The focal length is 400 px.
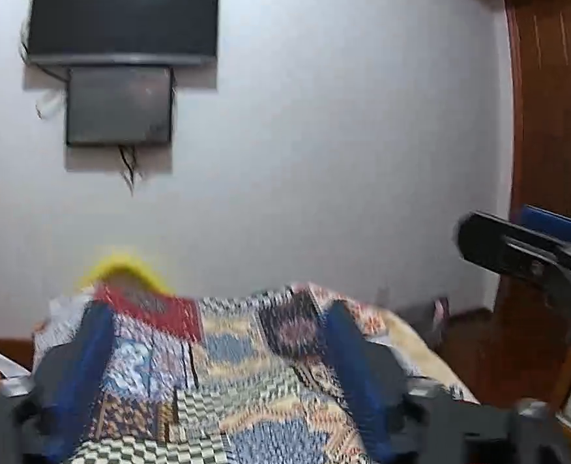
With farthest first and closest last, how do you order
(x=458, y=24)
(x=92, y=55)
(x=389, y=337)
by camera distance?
1. (x=458, y=24)
2. (x=92, y=55)
3. (x=389, y=337)

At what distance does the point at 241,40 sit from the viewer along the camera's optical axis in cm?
148.4

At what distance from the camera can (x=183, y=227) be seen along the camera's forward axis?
1553mm

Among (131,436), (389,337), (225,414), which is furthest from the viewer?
(389,337)

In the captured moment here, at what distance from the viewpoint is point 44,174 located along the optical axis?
130.8 centimetres

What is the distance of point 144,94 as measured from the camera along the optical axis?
132.6 centimetres

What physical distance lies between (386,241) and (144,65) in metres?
1.349

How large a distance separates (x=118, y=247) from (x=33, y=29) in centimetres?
92.2

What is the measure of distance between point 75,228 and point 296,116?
39.58 inches

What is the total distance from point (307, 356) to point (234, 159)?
95.7cm

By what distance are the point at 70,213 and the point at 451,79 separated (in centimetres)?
195.2

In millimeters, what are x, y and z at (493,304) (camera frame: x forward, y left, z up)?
(2235, -1306, -460)

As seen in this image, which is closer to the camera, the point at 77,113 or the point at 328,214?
the point at 77,113

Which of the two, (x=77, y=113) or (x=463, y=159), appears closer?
(x=77, y=113)

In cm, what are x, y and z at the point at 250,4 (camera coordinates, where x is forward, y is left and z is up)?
(146.5, 11.6, 93.5)

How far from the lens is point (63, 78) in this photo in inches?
49.65

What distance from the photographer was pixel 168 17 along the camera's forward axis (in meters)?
1.297

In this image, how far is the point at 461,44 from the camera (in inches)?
74.94

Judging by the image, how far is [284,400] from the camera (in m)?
0.566

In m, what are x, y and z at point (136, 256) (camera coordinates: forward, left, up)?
(1.507, 0.585, -0.102)

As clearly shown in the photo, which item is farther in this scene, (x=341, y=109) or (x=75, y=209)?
(x=341, y=109)

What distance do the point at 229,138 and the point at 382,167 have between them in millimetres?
744

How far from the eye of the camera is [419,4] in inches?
69.35
